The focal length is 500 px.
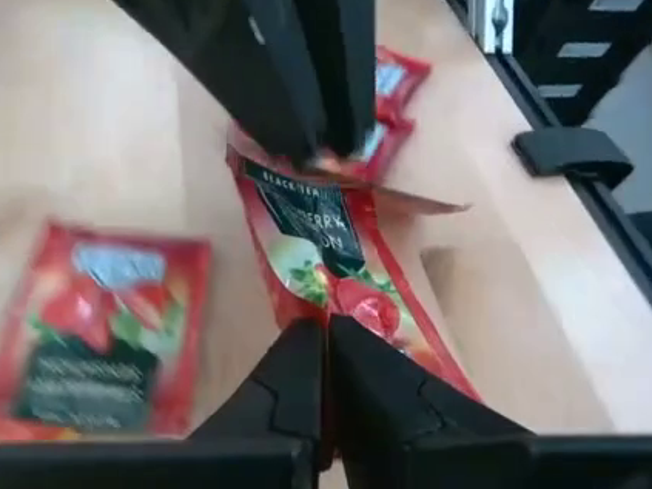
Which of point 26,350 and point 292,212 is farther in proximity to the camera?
point 26,350

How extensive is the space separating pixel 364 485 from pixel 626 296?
0.601 ft

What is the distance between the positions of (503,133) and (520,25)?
0.731ft

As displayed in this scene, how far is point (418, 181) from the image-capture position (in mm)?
239

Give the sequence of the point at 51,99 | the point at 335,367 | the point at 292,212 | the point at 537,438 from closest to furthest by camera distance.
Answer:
the point at 537,438, the point at 335,367, the point at 292,212, the point at 51,99

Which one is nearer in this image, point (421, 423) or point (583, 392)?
point (421, 423)

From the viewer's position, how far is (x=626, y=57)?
47.3 cm

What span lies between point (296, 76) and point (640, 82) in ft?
7.16

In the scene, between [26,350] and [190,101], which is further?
[190,101]

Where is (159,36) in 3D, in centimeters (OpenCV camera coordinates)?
(-3.5, -4.4, 10.2)

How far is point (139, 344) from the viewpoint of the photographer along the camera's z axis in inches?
6.43

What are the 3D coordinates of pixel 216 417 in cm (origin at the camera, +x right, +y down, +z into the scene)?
(-1.4, 2.2, 6.3)

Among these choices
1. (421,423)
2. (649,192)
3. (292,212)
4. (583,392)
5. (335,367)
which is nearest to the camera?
(421,423)

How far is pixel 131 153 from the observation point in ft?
0.72

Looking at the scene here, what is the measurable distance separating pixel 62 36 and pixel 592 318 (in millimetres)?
296

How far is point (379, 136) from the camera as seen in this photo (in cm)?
24.7

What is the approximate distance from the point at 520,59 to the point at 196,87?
0.32m

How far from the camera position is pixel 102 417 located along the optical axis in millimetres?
148

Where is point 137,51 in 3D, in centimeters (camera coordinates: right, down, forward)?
(-10.4, -10.7, 26.4)

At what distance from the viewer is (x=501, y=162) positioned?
25.7 cm

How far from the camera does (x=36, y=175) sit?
203 millimetres

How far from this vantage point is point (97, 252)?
18.0 centimetres
